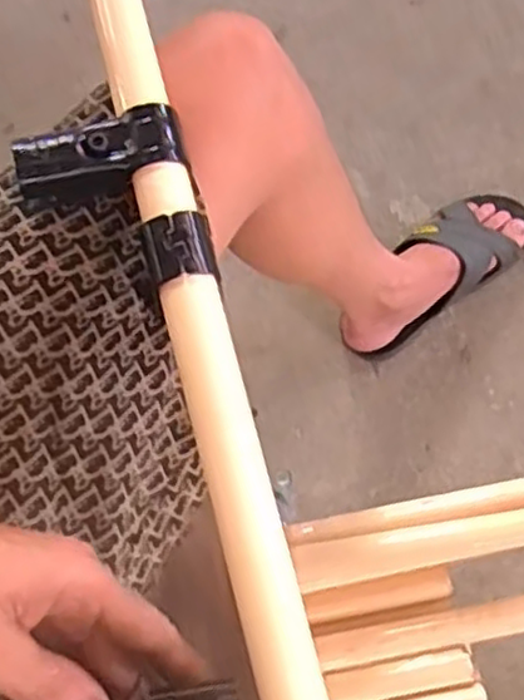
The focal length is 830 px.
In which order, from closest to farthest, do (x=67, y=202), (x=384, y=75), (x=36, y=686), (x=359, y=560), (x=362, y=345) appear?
(x=36, y=686) → (x=67, y=202) → (x=359, y=560) → (x=362, y=345) → (x=384, y=75)

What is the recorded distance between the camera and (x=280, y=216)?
0.544 m

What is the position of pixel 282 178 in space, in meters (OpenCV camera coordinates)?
(0.013, -0.105, 0.503)

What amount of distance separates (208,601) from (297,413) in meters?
0.273

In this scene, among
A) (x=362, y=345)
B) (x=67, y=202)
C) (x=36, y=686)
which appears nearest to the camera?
(x=36, y=686)

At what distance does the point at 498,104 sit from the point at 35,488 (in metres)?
0.726

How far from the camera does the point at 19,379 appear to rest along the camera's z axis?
16.66 inches

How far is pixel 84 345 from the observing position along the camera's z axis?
1.426ft

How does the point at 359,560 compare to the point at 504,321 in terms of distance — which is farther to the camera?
the point at 504,321

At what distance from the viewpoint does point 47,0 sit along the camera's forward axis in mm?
1024

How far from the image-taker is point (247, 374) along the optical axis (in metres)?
0.885

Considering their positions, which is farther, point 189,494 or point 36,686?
point 189,494

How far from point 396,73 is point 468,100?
9.3cm

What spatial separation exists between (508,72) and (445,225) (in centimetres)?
24.8

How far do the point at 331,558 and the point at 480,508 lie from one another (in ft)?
0.407

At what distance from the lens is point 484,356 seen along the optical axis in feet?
2.940

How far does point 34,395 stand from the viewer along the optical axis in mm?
428

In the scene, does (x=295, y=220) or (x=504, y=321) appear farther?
(x=504, y=321)

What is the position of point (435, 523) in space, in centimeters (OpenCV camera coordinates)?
(13.8, 13.7, 65.4)

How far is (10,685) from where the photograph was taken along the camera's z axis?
1.064 feet

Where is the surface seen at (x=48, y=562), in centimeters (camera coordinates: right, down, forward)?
(-8.2, 8.2, 33.1)

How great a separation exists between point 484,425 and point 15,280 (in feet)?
1.956

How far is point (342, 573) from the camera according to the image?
26.12 inches
